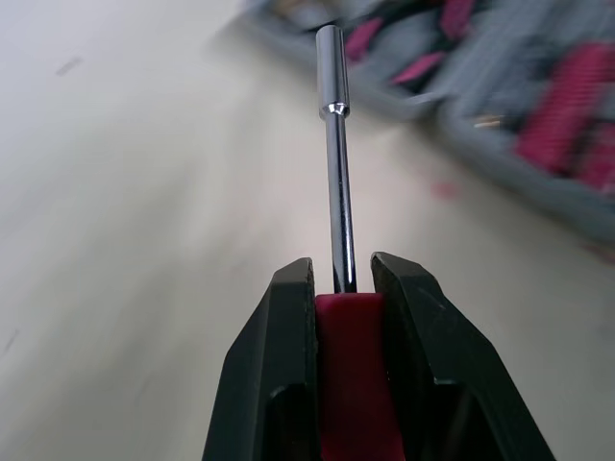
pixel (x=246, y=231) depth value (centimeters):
16.9
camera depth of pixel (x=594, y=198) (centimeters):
16.0
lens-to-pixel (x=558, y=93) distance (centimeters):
18.7
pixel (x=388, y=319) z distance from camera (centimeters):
7.9
